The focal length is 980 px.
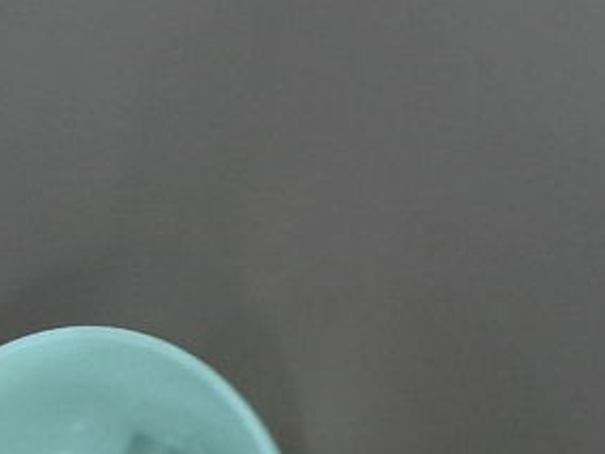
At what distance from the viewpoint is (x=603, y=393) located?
0.298 m

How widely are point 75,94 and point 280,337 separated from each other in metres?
0.121

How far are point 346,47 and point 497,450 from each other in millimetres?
145

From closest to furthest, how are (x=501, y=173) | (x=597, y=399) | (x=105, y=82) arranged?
(x=597, y=399)
(x=501, y=173)
(x=105, y=82)

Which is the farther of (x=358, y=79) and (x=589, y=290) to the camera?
(x=358, y=79)

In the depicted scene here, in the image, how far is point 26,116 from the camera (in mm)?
373

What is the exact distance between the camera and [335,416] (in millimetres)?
320

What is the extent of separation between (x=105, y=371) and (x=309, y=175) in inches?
3.69

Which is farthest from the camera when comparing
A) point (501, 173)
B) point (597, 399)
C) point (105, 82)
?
point (105, 82)

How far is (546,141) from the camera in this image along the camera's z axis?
0.318 meters

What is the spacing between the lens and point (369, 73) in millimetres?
339

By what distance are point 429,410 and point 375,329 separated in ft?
0.101

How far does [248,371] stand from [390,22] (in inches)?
5.10

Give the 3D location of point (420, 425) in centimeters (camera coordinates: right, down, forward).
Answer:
(3.7, 6.2, 31.1)

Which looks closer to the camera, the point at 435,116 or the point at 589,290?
the point at 589,290

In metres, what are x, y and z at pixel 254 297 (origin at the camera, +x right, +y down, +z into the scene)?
(-0.016, 0.024, 0.335)

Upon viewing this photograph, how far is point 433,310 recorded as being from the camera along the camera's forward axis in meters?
0.317

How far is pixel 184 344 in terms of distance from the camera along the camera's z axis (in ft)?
1.110

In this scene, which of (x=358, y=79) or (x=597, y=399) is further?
(x=358, y=79)

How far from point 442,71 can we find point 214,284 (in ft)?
0.350

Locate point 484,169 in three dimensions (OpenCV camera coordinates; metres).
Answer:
(0.060, -0.019, 0.322)

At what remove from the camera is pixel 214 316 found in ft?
1.107

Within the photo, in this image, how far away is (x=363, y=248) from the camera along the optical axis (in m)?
0.328
